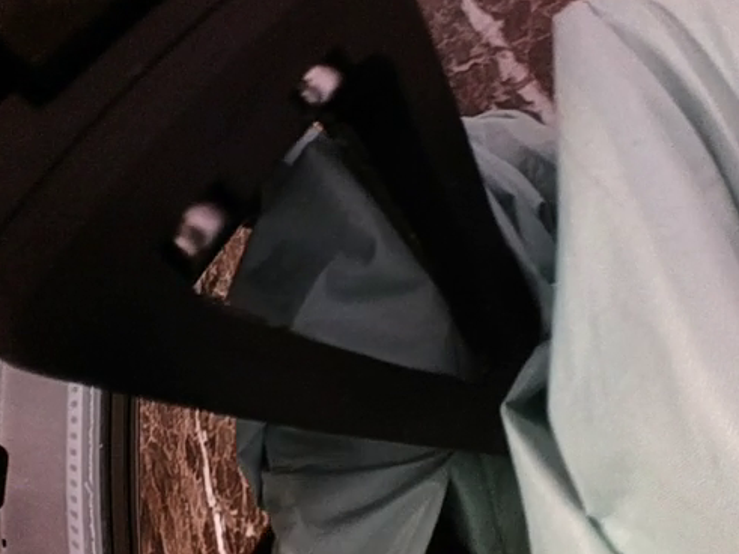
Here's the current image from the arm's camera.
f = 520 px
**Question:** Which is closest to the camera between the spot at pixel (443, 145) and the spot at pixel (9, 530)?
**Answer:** The spot at pixel (443, 145).

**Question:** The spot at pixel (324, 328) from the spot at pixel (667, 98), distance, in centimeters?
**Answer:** 7.3 centimeters.

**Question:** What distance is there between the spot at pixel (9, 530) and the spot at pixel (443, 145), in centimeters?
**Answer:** 64.2 centimeters.

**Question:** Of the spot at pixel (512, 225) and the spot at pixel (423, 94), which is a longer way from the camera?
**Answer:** The spot at pixel (512, 225).

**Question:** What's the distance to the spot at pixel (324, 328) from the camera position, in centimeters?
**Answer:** 8.1 centimeters.

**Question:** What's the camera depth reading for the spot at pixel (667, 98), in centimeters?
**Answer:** 7.9 centimeters.

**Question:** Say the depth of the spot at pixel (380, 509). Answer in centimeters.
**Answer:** 8.0 centimeters.

